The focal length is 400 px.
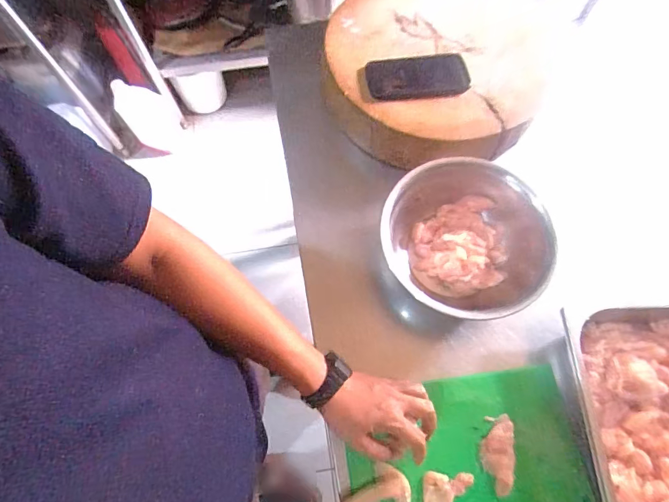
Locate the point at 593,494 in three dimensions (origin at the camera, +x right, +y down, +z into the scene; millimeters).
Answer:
(322, 302, 501)

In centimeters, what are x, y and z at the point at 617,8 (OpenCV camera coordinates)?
(101.9, -87.2, 145.1)

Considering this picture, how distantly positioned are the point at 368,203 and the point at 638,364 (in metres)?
0.441

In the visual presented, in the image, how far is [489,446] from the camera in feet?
1.716

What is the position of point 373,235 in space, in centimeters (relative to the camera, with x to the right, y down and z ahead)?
(6.5, -2.5, 66.8)

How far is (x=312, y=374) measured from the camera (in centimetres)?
46.0

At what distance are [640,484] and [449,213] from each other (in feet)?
1.382

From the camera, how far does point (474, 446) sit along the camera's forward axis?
52.8 centimetres

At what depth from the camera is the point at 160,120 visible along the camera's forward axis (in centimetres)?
160.3

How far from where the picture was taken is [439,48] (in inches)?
26.20

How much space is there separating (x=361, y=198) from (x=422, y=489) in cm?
43.4

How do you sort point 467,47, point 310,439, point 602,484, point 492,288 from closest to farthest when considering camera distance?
point 602,484, point 492,288, point 467,47, point 310,439

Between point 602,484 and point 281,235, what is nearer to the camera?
point 602,484

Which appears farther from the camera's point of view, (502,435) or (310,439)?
(310,439)

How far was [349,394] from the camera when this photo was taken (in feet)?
1.567

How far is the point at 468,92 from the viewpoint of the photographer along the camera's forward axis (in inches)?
25.29

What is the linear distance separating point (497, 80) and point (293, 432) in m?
1.188

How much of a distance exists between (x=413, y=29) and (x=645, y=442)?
69.8 centimetres

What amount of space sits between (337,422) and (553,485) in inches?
11.54

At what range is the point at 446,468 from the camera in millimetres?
515

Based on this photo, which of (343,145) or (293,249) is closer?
(343,145)

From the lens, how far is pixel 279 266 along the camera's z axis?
1573 mm

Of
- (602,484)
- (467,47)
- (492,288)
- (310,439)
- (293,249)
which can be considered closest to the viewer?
(602,484)
